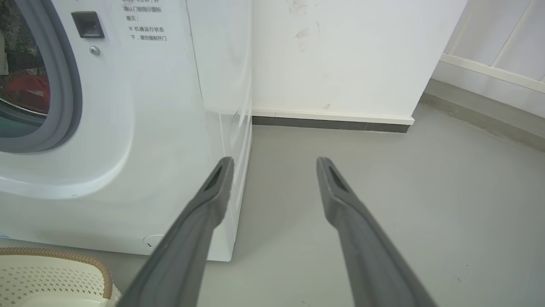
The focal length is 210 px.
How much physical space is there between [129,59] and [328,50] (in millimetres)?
693

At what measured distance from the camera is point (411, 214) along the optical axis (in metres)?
0.614

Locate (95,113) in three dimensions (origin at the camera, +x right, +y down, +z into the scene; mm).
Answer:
(-209, -46, 245)

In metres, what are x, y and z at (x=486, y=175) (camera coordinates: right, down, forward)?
(0.826, 0.091, 0.765)

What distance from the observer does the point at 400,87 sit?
794 millimetres

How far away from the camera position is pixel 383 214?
61.2cm

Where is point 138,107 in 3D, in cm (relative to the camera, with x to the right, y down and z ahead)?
(-13.6, -4.5, 21.3)

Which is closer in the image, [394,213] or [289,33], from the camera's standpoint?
[394,213]

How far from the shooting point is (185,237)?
2.66 inches

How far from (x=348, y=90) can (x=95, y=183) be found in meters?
0.811

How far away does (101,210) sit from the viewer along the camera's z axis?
346 millimetres

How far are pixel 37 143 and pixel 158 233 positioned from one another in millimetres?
230

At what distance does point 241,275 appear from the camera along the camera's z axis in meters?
0.473

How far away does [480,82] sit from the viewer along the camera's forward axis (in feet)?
3.744

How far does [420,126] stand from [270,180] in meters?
0.801

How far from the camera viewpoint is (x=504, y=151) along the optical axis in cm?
88.0

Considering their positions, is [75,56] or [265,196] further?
[265,196]

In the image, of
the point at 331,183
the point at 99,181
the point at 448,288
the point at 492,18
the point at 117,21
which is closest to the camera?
the point at 331,183

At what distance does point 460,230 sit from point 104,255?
93.9 centimetres

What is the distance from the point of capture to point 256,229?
563mm

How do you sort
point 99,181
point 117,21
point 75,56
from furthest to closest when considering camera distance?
point 99,181 → point 75,56 → point 117,21

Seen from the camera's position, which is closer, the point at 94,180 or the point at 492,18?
the point at 94,180

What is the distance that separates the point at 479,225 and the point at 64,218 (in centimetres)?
103.3
